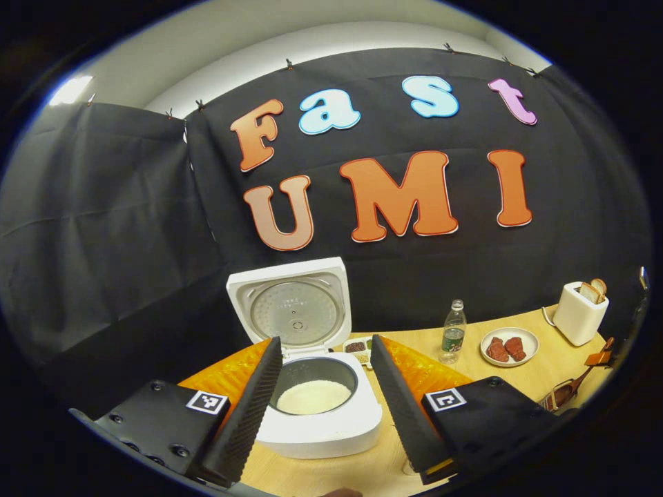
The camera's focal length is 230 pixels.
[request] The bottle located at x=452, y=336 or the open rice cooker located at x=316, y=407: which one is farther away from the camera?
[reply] The bottle is deeper.
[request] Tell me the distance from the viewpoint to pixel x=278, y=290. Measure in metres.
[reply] I'd estimate 0.42 metres.
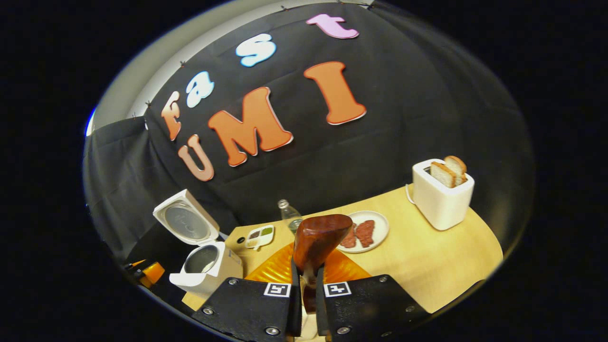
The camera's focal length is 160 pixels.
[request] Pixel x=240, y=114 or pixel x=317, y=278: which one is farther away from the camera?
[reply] Pixel x=240, y=114 is deeper.
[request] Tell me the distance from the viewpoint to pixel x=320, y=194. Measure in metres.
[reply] I'd estimate 0.70 metres.
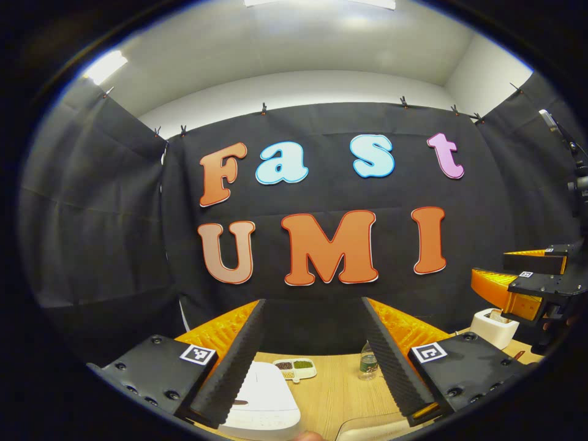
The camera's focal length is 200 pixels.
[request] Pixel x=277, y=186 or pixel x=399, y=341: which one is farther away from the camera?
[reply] Pixel x=277, y=186 is deeper.
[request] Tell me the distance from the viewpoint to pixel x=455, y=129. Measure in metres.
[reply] I'd estimate 0.62 metres.
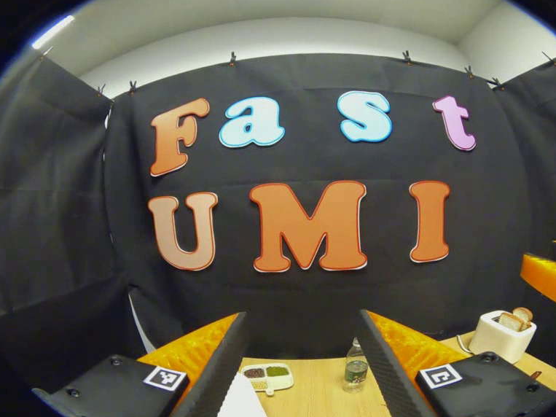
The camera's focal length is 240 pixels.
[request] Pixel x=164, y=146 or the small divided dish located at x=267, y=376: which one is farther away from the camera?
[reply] Pixel x=164, y=146 is deeper.
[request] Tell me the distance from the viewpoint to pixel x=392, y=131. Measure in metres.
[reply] I'd estimate 0.66 metres.
